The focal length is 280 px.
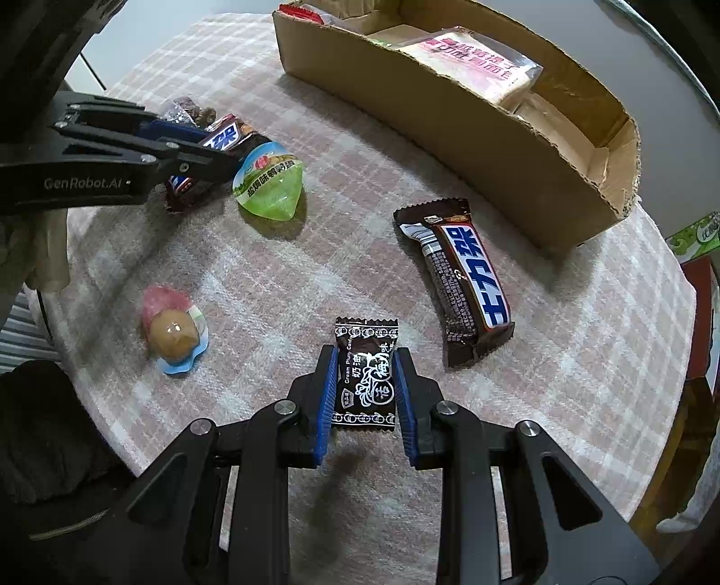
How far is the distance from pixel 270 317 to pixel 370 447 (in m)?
0.078

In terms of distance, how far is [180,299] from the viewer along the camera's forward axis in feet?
0.413

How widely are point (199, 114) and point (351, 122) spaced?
0.109 metres

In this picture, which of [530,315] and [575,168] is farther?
[530,315]

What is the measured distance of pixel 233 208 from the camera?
0.143 meters

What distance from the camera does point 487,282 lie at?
0.117 m

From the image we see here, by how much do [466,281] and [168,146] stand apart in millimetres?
149

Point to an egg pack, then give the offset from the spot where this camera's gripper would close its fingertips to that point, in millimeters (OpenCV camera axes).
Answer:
(173, 333), offset (-92, -13, -18)

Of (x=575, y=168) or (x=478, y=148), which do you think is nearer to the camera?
(x=575, y=168)

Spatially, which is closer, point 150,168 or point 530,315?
point 150,168

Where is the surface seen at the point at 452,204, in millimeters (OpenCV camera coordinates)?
(48, -42, 137)

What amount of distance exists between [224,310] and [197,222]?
0.057 meters

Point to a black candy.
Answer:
(366, 383)

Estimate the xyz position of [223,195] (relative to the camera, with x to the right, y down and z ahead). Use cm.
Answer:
(-8.2, -5.2, 14.4)

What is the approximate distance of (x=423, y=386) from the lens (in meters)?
0.090

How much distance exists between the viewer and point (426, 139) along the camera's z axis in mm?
145

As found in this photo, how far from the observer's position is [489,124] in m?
0.101

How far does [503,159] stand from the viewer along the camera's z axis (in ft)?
0.370

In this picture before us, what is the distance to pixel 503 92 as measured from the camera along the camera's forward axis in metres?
0.130
